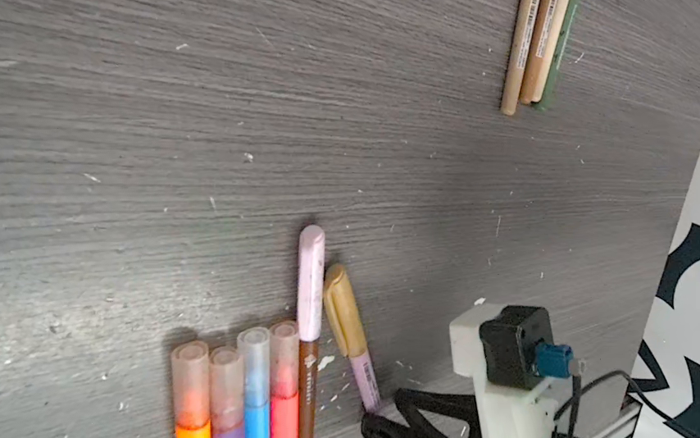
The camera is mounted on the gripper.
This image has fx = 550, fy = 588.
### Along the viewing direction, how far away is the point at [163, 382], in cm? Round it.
Looks like 28 cm.

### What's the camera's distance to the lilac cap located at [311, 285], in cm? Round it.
Somewhere near 29 cm.

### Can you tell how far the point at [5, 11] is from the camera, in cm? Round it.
I'd estimate 20 cm.

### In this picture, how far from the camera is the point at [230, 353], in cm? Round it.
Somewhere near 29 cm.

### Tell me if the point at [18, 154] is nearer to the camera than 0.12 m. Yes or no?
No

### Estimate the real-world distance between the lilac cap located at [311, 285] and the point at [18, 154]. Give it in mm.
Around 134 mm, point to point.

